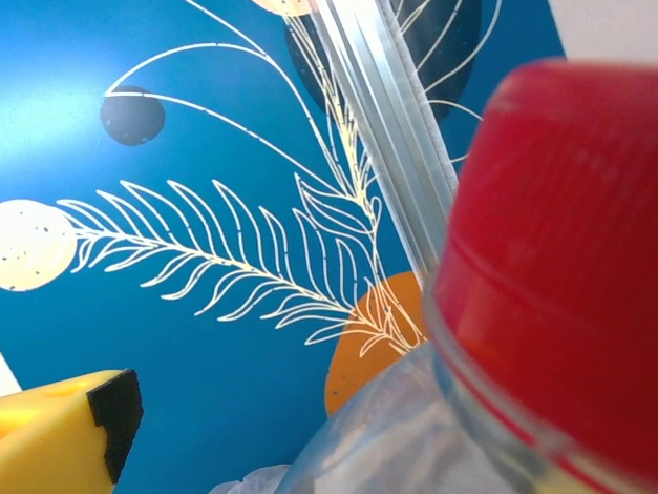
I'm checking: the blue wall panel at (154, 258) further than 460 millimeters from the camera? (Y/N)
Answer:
N
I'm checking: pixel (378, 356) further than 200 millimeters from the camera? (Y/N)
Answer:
Y
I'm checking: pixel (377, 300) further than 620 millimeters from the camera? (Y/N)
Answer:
N
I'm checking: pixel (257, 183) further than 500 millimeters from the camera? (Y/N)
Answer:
N
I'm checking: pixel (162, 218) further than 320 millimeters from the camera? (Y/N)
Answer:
N
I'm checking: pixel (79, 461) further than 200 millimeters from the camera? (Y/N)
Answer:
N
